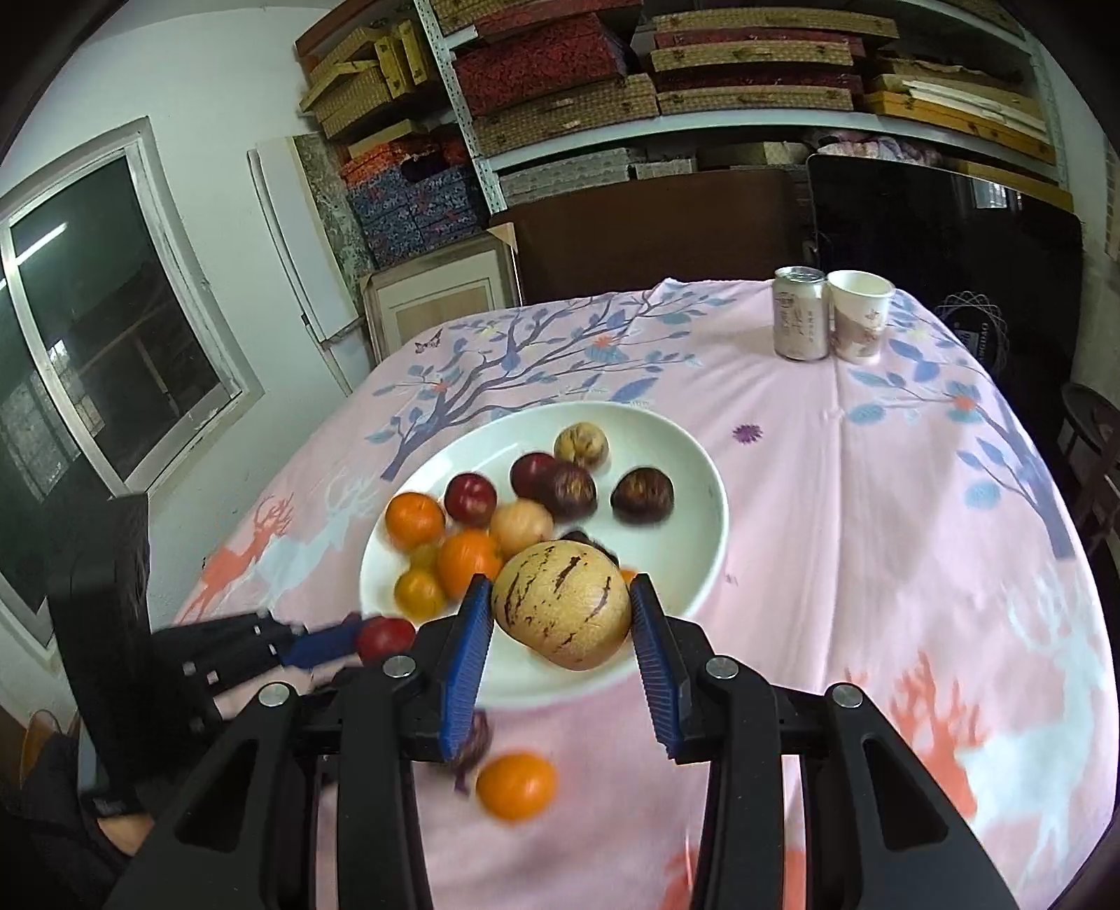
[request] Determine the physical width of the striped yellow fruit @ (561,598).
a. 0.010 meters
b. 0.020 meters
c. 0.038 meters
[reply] c
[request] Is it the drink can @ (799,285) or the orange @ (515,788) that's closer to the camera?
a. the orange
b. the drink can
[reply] a
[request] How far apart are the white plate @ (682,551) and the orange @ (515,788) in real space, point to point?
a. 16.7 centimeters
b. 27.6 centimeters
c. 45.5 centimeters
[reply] a
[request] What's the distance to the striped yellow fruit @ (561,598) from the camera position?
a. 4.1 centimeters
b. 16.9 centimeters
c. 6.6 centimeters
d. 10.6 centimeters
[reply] d
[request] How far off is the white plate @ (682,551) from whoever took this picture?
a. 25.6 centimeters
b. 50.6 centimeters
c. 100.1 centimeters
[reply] a
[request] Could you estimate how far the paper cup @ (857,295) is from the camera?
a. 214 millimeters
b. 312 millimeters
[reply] b
